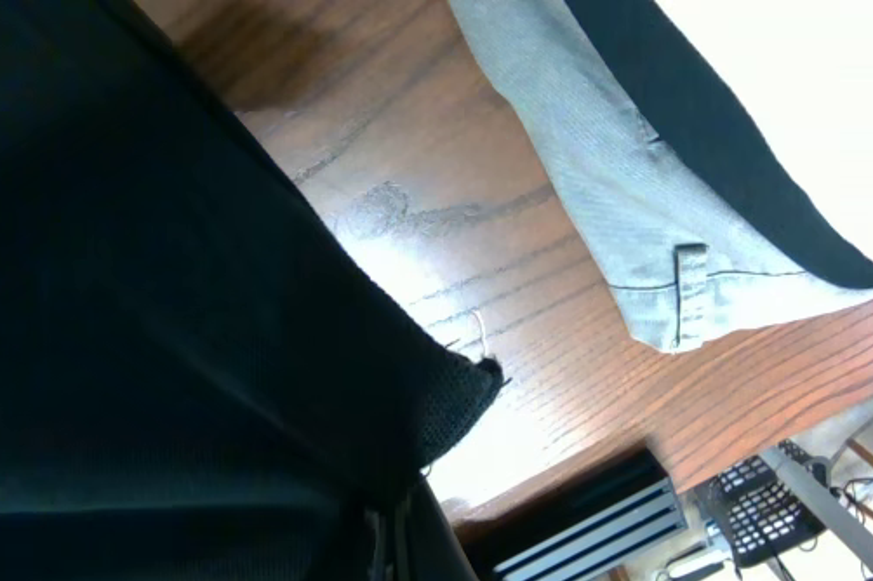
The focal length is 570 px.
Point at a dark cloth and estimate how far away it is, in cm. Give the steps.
Pixel: (691, 106)
Endpoints: (702, 180), (755, 128)
Size in pixels = sqrt((755 - 702)**2 + (180 - 128)**2) = 74 px
Real size ~ 2.0 cm
Distance = focal length * real size / size in pixels = 570 * 2.0 / 74 = 15.4 cm
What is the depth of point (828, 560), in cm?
198.0
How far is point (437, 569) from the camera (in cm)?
6.4
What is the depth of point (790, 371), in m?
0.289
